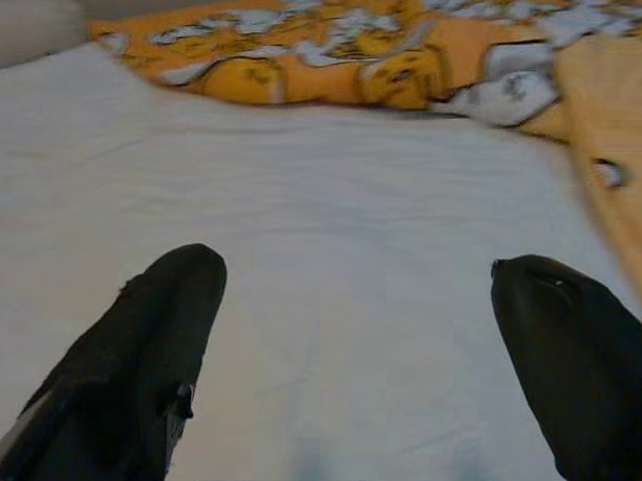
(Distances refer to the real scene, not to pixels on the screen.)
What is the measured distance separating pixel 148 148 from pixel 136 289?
52.5 centimetres

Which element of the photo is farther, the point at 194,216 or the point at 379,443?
the point at 194,216

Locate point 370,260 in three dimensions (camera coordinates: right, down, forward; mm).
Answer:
(42, 17, 361)

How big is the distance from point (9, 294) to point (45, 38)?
2.464 ft

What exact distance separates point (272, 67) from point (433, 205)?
0.356m

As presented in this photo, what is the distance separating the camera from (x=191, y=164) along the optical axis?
50.8cm

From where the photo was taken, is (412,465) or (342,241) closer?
(412,465)

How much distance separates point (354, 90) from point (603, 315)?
1.786 feet

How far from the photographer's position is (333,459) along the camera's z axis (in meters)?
0.246

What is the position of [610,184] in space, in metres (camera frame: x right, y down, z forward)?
(0.260, -0.051, 0.376)

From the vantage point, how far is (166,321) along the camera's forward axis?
0.070 meters

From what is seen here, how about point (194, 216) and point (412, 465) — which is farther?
point (194, 216)

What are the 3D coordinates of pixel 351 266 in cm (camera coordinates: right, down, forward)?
(2.6, 2.2, 35.7)

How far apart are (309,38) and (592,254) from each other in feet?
2.112

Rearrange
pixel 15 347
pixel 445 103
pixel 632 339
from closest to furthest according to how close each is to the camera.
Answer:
pixel 632 339 < pixel 15 347 < pixel 445 103

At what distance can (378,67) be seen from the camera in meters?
0.559

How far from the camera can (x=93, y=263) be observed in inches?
15.43

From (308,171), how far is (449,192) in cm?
15.4

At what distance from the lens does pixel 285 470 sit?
0.801 ft

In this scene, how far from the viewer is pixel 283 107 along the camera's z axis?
1.962 ft

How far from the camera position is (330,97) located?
587 mm

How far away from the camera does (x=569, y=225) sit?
1.201 feet

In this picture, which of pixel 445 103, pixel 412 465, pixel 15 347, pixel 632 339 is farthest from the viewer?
pixel 445 103
